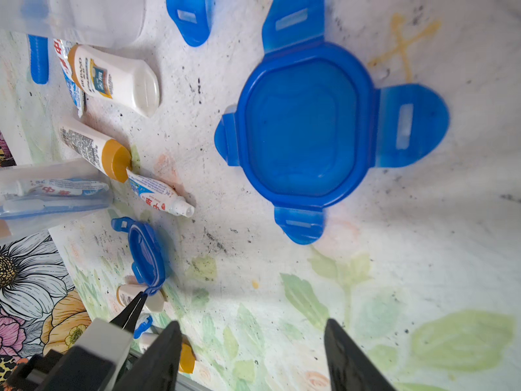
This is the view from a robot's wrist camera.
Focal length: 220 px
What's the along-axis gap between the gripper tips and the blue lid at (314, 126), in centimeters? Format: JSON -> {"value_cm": 6.6}
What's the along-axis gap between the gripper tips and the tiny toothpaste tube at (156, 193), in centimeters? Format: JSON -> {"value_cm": 14.0}
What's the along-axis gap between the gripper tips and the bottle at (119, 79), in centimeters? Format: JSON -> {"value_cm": 13.6}
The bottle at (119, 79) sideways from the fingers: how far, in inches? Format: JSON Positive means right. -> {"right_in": -4.3}
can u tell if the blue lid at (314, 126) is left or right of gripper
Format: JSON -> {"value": "right"}
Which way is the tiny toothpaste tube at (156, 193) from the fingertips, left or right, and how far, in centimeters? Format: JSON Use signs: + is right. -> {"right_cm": -9.8}
